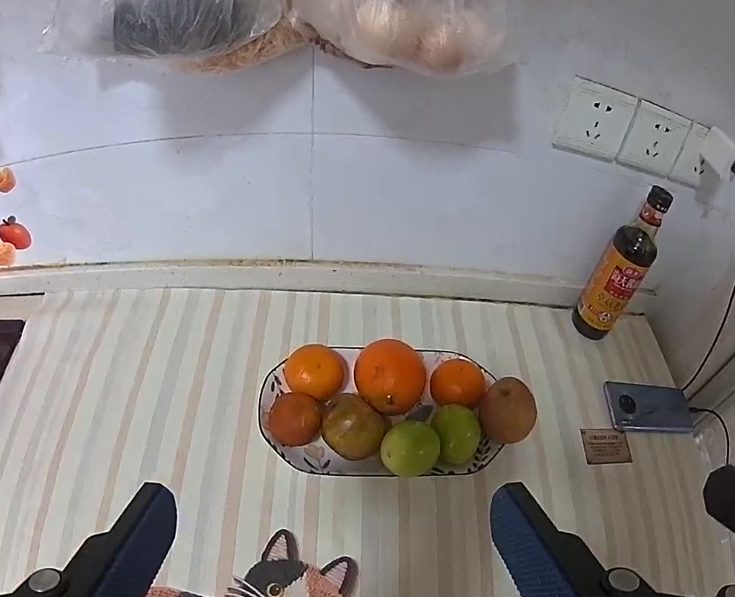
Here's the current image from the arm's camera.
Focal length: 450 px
Operator: Could you work out the distance between pixel (358, 396) and pixel (626, 87) in cm? No need to be exact.
Robot: 45
Operator: How much depth separates pixel (480, 88) from pixel (577, 288) in cm? No need to be exact.
Robot: 20
Operator: Judging from the image, how far is pixel (183, 593) from pixel (537, 118) in cm? No need to be exact.
Robot: 60
Operator: need distance pixel (577, 288) to pixel (281, 330)
Give it in cm. No need to be exact.
Robot: 43
Operator: Estimate depth: pixel (358, 396). Give it in cm. No need to be exact.
Robot: 44
Operator: Compute the depth of pixel (626, 87) in camera coordinates. Give it in cm. No need to be exact.
Robot: 40
